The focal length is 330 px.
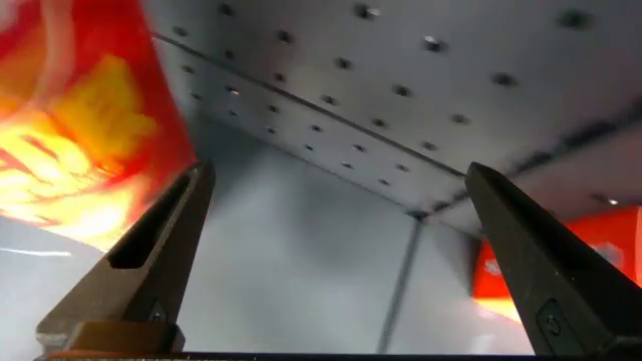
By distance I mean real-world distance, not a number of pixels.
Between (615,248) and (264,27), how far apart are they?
0.552ft

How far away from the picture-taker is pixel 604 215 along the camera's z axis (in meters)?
0.144

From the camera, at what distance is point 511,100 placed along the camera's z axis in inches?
4.57

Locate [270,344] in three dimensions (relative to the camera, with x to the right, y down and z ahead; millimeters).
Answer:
(-28, 94, 187)

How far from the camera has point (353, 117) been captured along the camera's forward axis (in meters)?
0.163

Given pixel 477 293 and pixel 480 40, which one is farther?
pixel 477 293

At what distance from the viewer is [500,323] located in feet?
0.682

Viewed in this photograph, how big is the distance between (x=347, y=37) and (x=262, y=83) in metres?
0.062

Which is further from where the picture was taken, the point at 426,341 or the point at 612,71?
the point at 426,341

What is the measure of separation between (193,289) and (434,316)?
0.149 m

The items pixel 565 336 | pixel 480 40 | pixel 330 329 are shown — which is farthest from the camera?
pixel 330 329

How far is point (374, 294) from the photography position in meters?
0.206

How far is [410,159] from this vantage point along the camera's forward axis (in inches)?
6.85

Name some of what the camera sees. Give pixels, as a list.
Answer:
- back can (81, 130)

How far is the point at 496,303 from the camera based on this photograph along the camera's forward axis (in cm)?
19.3

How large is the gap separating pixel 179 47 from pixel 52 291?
5.93 inches

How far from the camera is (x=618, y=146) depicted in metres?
0.114

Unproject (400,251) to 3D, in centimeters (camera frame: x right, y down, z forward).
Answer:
(5.3, 4.7, 21.6)
